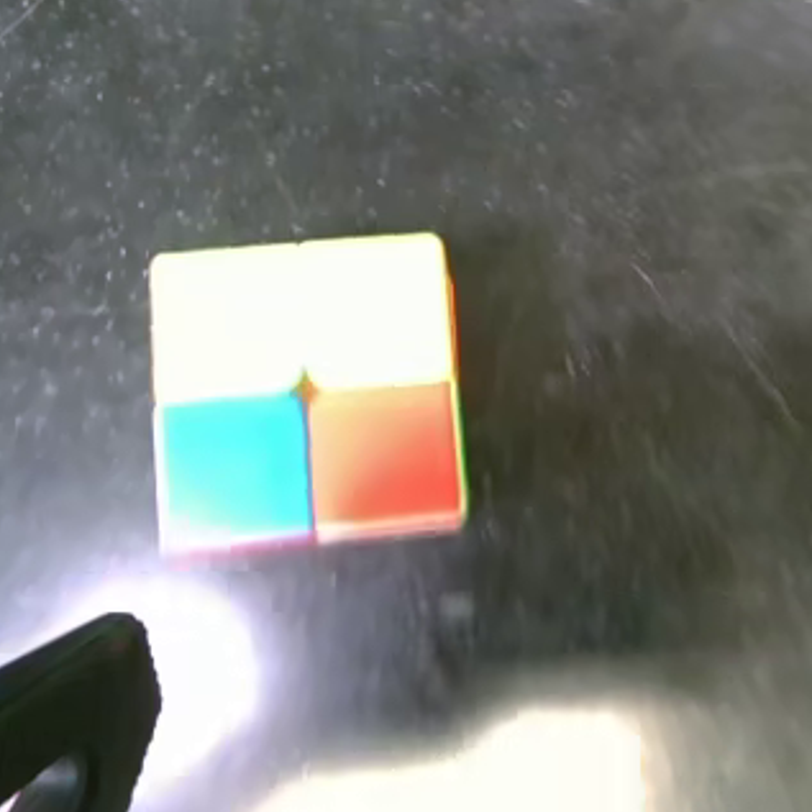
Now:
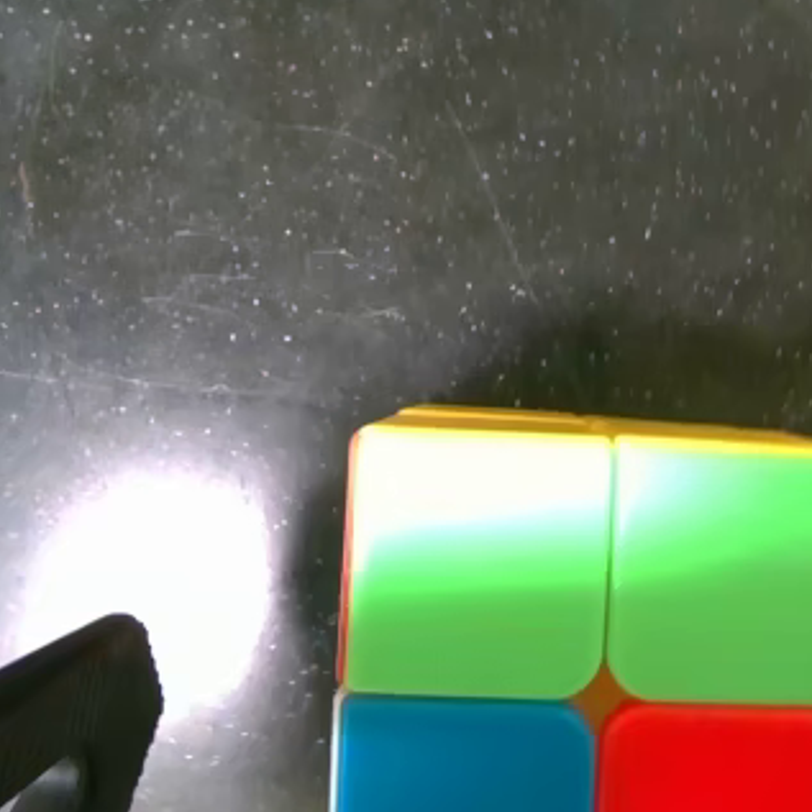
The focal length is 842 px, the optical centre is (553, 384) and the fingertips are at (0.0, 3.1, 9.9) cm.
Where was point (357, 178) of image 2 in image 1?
[185, 166]
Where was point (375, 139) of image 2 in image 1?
[195, 141]
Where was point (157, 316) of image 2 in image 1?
[56, 267]
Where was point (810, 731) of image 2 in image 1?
[427, 395]
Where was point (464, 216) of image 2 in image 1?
[259, 183]
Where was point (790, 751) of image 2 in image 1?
[417, 407]
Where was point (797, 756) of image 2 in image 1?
[422, 411]
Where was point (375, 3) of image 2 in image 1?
[189, 55]
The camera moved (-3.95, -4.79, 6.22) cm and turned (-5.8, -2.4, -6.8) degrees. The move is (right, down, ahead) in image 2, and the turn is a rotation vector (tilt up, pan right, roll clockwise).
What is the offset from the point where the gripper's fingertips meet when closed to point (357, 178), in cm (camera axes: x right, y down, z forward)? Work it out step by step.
In image 1: (185, 166)
Lens distortion: small
With the camera's turn undone = (185, 166) rotated by (5.8, 2.4, 6.8) degrees = (248, 36)
Shift in y = 36 − 178 = -142 px
Pixels from centre = 36 − 384 = -348 px
Depth = (focal length × move down − pixels from centre × move ahead) / shift = (842 × (-4.79) − (-348) × 6.22) / (-142) = (-4033.18 − (-2164.56)) / (-142) = -1868.62 / (-142) = 13.2 cm
Right of the camera = (x − centre x) × depth / focal length = (357 − 553) × 13.2 / 842 = -3.1 cm
Down from the camera = (y − centre y) × depth / focal length = (178 − 384) × 13.2 / 842 = -3.2 cm
From the fingertips = (right, down, depth) − fingertips = (-3.1, -3.2, 13.2) − (0.0, 3.1, 9.9) = (-3.1, -6.3, 3.3) cm
Would closing now pinch that exact spot? no
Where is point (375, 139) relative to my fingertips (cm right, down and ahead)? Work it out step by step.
In image 1: (195, 141)
Lens distortion: small
With the camera's turn undone = (195, 141) rotated by (5.8, 2.4, 6.8) degrees = (260, 10)
Shift in y = 10 − 139 = -129 px
Pixels from centre = 10 − 384 = -374 px
Depth = (focal length × move down − pixels from centre × move ahead) / shift = (842 × (-4.79) − (-374) × 6.22) / (-129) = (-4033.18 − (-2326.28)) / (-129) = -1706.9 / (-129) = 13.2 cm
Right of the camera = (x − centre x) × depth / focal length = (375 − 553) × 13.2 / 842 = -2.8 cm
Down from the camera = (y − centre y) × depth / focal length = (139 − 384) × 13.2 / 842 = -3.8 cm
From the fingertips = (right, down, depth) − fingertips = (-2.8, -3.8, 13.2) − (0.0, 3.1, 9.9) = (-2.8, -6.9, 3.3) cm
Would closing now pinch that exact spot? no
